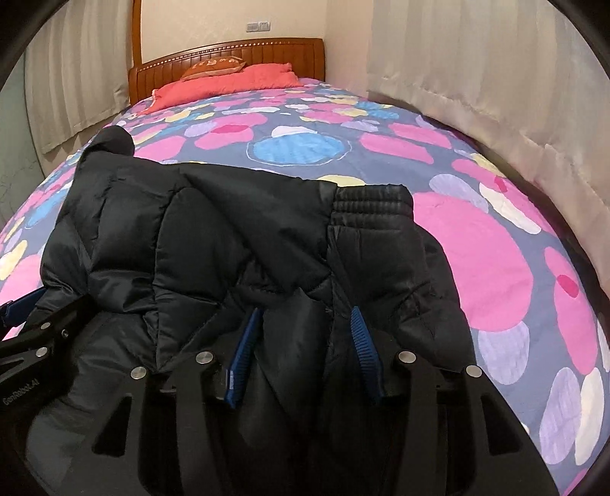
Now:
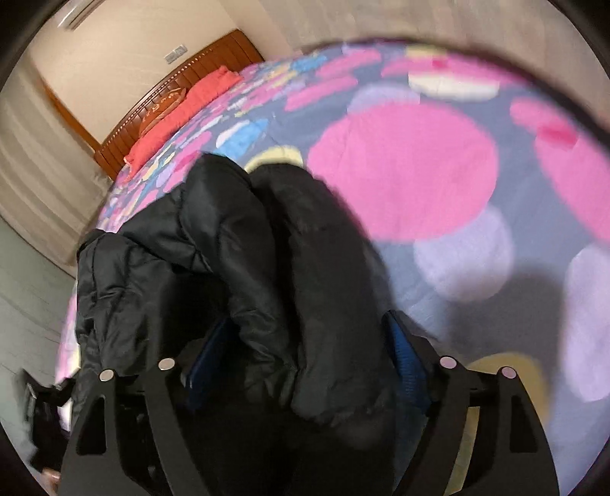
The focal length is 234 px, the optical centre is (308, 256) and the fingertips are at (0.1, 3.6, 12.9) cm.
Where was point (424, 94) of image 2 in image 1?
[491, 205]
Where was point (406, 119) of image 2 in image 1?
[478, 221]
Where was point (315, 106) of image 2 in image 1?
[397, 162]
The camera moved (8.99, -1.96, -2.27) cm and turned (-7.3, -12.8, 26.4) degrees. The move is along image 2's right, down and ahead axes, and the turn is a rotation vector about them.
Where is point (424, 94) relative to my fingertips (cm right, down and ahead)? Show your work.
In image 1: (491, 205)
Lens distortion: too large to triangulate
Depth: about 17.7 cm
Right of the camera: about 12.0 cm
Down from the camera: about -16.8 cm
From the fingertips = (right, down, depth) - fingertips = (12.0, -16.8, 17.7) - (0.1, 3.6, 12.9) = (11.9, -20.4, 4.8) cm
Would closing now pinch that exact spot? no
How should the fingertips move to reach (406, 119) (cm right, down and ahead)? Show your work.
In image 1: (478, 221)
Lens distortion: too large to triangulate
Depth: about 16.7 cm
Right of the camera: about 8.6 cm
Down from the camera: about -12.0 cm
From the fingertips = (right, down, depth) - fingertips = (8.6, -12.0, 16.7) - (0.1, 3.6, 12.9) = (8.5, -15.6, 3.8) cm
Would closing now pinch that exact spot? no
